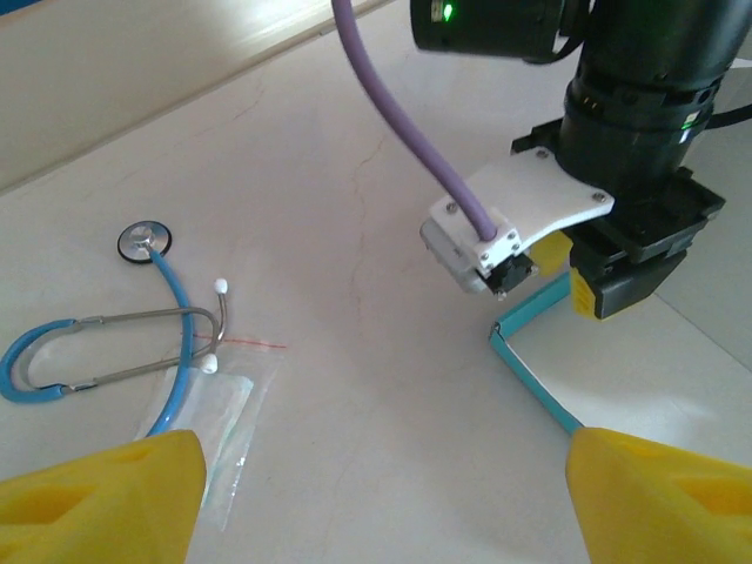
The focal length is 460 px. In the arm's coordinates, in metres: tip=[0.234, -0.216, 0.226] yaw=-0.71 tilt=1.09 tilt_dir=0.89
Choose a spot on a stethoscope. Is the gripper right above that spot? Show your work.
Stethoscope: pixel (145, 243)
Going straight down, the gripper lands at: (410, 560)
Offset right in the picture ≈ -0.222 m
Offset up in the picture ≈ 0.242 m
Picture right, in the arm's axes = (cos(yaw), sin(yaw)) = (cos(-0.71), sin(-0.71)) = (0.758, -0.652)
Picture up, in the arm's axes = (-sin(yaw), cos(yaw)) = (0.652, 0.758)
Move = offset right · picture right + offset up · picture up = -0.222 · (0.758, -0.652) + 0.242 · (0.652, 0.758) = (-0.010, 0.328) m
Goal = tip + move = (0.234, -0.216) + (-0.010, 0.328) = (0.224, 0.112) m
Distance to move = √((-0.010)² + 0.328²) = 0.328 m
Lined up (within 0.02 m)? 0.328 ≥ 0.02, so no
